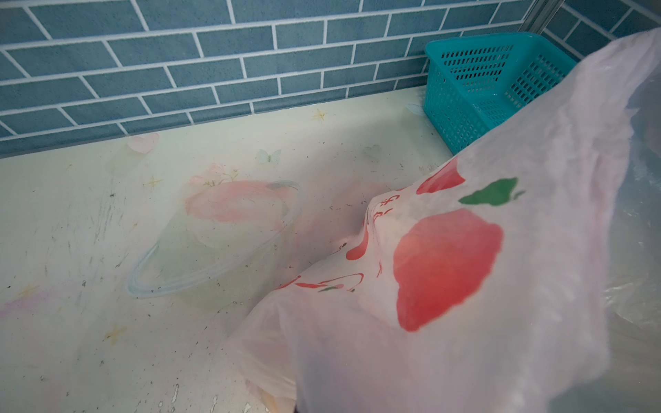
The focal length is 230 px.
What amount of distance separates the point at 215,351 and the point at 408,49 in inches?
24.30

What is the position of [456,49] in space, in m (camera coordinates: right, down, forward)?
(0.255, -0.311, 0.440)

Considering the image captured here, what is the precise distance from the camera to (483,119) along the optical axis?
1.112 ft

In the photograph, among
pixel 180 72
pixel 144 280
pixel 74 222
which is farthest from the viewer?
pixel 180 72

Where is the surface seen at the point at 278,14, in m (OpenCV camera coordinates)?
(-0.071, -0.317, 0.374)

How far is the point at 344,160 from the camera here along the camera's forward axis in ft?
1.39

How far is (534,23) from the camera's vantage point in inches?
20.25

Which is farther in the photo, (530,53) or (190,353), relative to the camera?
(530,53)

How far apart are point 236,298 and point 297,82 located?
405 mm

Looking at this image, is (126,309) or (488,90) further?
(488,90)

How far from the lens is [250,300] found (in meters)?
0.31

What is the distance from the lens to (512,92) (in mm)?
506

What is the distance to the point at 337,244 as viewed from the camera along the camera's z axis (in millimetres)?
350

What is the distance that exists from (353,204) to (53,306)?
42.6cm

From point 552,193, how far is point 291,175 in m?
0.36

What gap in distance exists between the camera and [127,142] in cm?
42.2

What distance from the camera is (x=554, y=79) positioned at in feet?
1.45

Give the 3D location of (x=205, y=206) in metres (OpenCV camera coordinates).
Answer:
(-0.186, -0.027, 0.371)

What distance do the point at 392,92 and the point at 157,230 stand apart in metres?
0.53

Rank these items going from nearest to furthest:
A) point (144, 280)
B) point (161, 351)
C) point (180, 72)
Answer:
1. point (161, 351)
2. point (144, 280)
3. point (180, 72)

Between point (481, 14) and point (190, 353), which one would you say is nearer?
point (190, 353)

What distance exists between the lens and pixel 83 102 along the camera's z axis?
39.2 centimetres

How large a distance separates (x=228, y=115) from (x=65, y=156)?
281 mm
